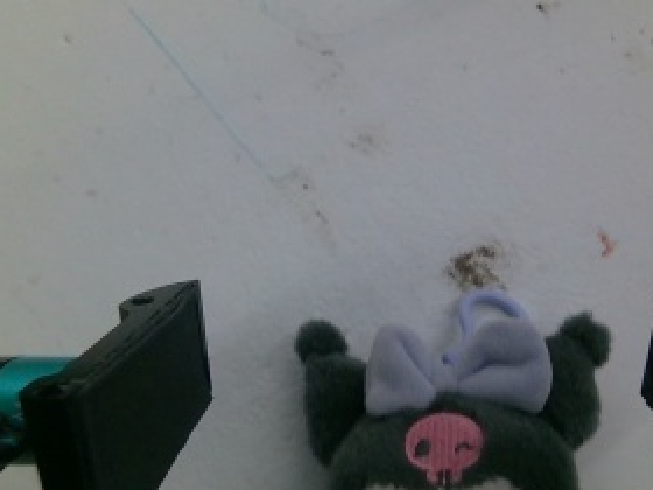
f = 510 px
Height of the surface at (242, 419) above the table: 0.0 centimetres
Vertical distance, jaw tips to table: 6.5 centimetres
